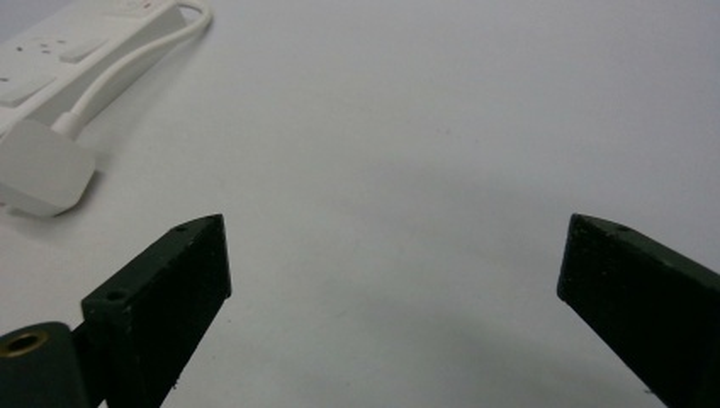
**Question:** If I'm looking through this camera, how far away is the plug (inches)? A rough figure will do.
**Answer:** The distance between the lens and the plug is 7 inches.

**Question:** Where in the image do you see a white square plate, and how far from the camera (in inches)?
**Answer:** This image doesn't seem to have a white square plate in it.

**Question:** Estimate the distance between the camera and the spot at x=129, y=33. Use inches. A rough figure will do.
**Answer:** The distance between the camera and the spot at x=129, y=33 comes out to 9 inches.

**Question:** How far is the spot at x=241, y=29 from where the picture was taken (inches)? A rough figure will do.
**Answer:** The spot at x=241, y=29 is at a depth of 11 inches.

